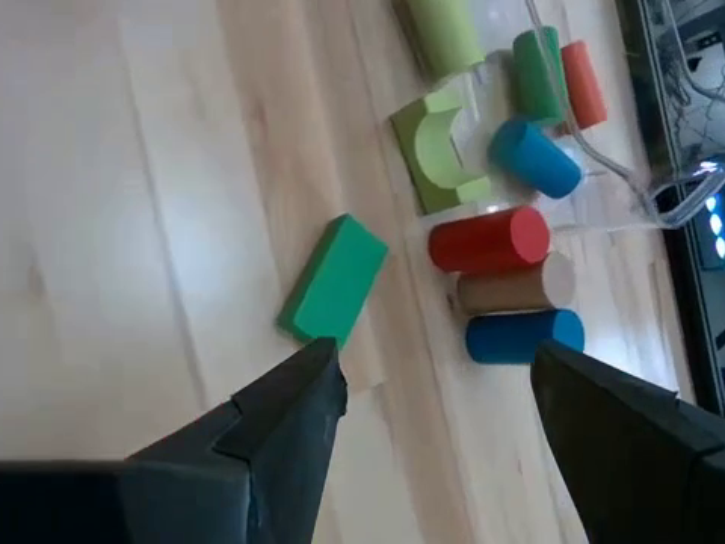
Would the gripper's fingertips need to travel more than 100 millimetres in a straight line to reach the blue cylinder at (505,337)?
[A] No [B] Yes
B
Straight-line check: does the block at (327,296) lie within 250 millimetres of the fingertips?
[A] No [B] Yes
B
